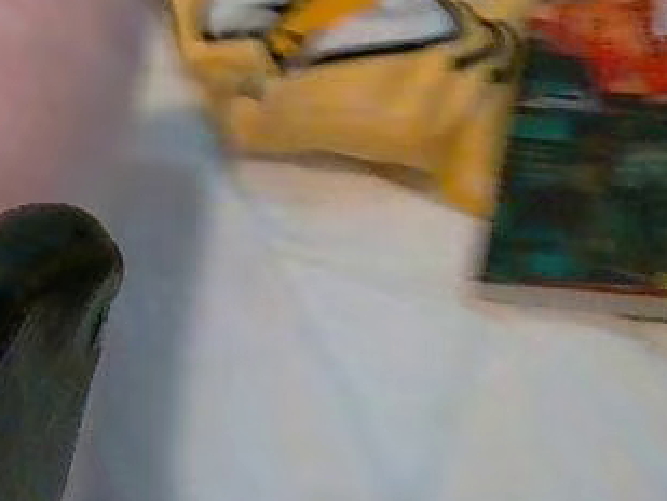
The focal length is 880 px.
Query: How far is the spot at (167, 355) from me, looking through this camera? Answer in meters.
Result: Around 0.317 m.
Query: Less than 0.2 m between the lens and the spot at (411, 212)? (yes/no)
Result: No.
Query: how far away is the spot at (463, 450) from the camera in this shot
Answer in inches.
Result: Approximately 10.5 in.
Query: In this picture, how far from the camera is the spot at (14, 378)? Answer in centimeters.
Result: The spot at (14, 378) sits about 7.3 cm away.
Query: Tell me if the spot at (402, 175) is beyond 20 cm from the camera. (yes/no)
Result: Yes.
